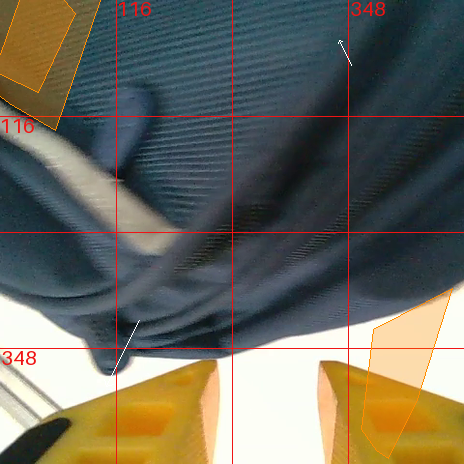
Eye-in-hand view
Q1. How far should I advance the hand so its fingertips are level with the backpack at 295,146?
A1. 2.1 cm

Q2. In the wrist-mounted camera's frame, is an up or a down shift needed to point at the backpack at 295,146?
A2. up

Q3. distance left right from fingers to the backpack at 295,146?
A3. 0.6 cm right

